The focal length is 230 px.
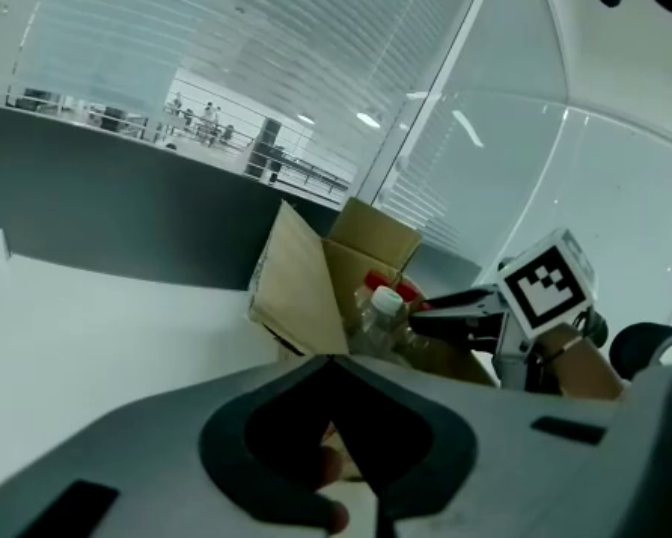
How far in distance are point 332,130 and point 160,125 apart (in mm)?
339

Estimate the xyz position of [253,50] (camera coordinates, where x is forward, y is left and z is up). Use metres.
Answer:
(0.276, 0.143, 0.378)

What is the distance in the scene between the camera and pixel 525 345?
0.549ft

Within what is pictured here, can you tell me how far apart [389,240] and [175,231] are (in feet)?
1.278

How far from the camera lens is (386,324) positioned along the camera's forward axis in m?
0.256

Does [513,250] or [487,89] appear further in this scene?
[513,250]

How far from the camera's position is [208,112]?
310 mm

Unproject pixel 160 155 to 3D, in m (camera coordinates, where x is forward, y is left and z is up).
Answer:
(0.259, 0.262, 0.163)

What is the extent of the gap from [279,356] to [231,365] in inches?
3.53

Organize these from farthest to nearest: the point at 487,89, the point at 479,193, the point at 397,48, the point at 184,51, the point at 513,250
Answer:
1. the point at 513,250
2. the point at 479,193
3. the point at 487,89
4. the point at 397,48
5. the point at 184,51

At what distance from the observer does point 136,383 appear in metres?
0.224

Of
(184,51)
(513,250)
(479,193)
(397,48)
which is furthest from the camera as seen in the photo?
(513,250)

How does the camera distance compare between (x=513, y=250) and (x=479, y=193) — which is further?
(x=513, y=250)

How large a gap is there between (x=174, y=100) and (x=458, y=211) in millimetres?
925

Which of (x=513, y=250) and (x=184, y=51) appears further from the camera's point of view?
(x=513, y=250)

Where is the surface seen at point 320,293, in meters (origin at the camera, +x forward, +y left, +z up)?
(0.227, 0.016, -0.024)

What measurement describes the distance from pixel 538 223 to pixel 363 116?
1.454 metres

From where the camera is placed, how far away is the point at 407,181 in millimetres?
582

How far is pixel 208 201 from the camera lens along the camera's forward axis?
0.339 meters

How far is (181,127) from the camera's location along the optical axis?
0.992 ft

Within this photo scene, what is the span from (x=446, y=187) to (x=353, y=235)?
1.589ft

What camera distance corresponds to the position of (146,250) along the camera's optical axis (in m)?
0.327

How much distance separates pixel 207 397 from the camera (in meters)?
0.066
